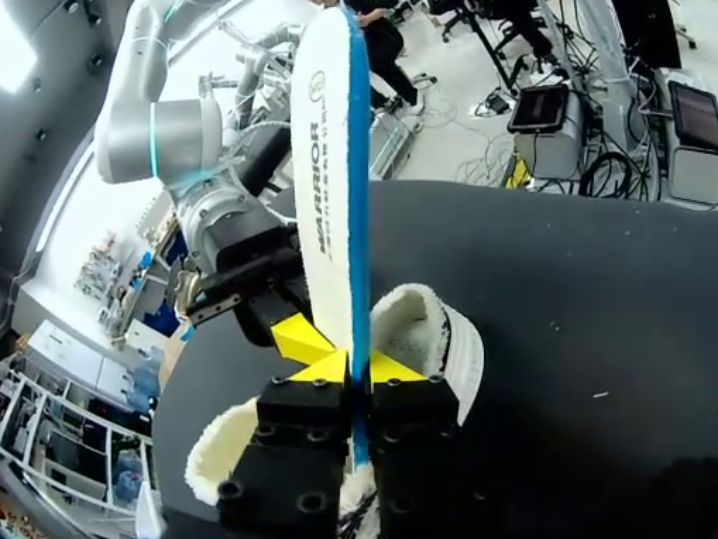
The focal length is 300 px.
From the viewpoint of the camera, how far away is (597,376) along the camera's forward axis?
11.5cm

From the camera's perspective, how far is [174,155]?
0.24 m

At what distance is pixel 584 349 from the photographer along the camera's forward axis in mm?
128

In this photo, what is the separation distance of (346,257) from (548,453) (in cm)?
15.0

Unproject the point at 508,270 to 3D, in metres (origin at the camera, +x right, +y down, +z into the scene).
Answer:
(0.103, 0.002, 0.188)

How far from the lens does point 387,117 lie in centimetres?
168.1

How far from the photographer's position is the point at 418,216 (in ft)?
0.91

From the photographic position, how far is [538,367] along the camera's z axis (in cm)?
14.4

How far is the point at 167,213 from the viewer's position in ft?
11.74

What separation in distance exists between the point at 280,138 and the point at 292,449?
1.28 m

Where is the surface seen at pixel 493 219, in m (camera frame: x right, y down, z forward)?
(0.106, -0.038, 0.217)

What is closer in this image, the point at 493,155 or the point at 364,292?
the point at 364,292

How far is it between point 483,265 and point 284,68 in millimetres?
1974

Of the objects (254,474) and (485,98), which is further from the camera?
(485,98)

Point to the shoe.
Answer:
(419,326)

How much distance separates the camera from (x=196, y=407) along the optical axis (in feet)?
1.31

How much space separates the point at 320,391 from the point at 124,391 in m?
4.06

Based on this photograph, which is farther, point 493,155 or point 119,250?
point 119,250
